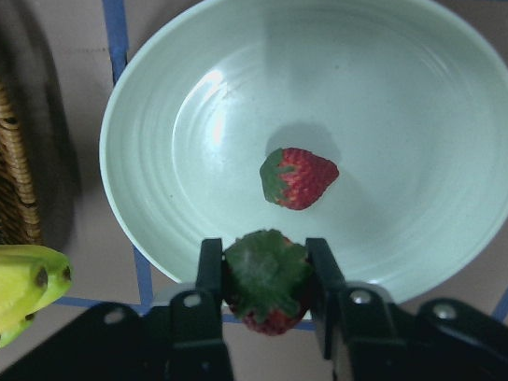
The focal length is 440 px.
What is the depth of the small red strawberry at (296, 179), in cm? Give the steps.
Actual size ≈ 3.2 cm
Edge pixels: (262, 165), (323, 191)
Size in the image = √((323 − 262)² + (191 − 165)²) = 66 px
Depth = focal length × actual size / size in the image = 440 × 3.2 / 66 = 21.3 cm
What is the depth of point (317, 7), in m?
0.17
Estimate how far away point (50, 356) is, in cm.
9.0
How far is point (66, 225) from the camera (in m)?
0.28
